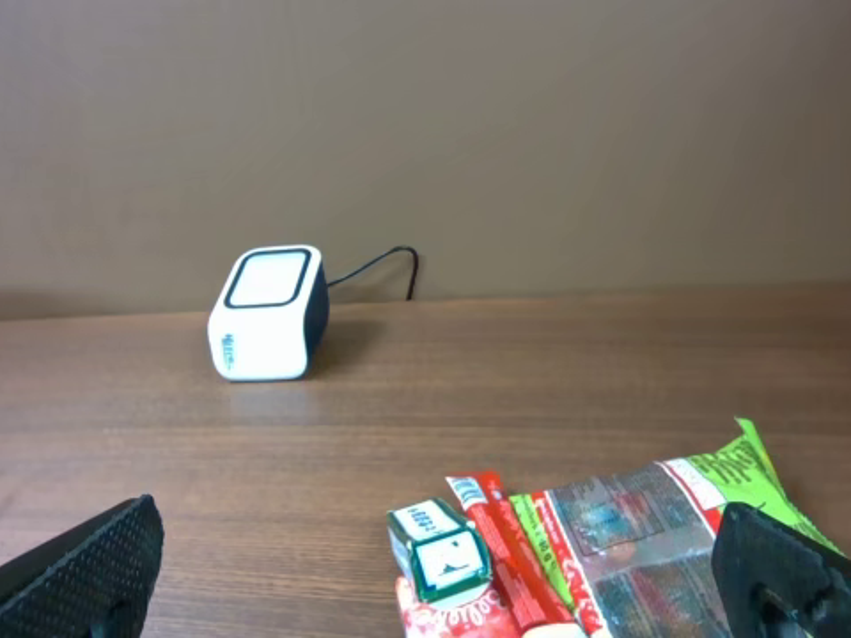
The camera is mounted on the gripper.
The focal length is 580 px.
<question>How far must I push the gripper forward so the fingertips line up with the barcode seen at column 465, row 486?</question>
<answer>approximately 0.192 metres</answer>
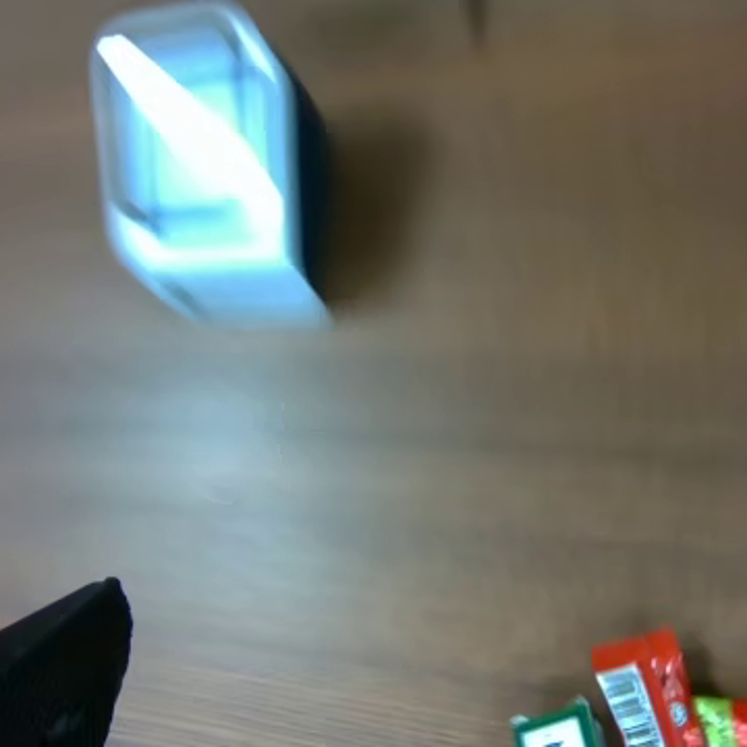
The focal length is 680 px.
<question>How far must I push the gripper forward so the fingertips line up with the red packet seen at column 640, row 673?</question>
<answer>approximately 0.120 metres</answer>
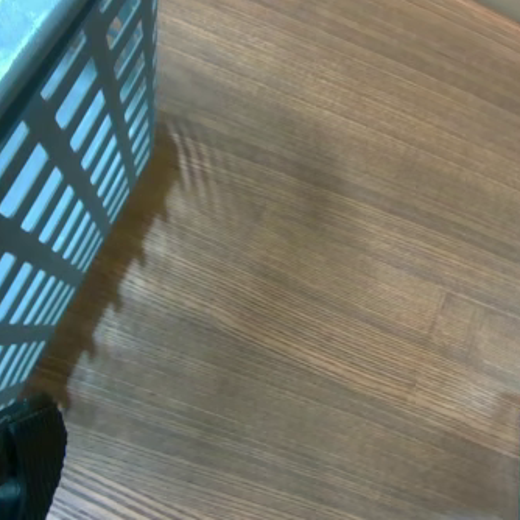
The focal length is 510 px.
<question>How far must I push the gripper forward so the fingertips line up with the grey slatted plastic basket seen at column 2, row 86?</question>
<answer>approximately 0.040 metres</answer>
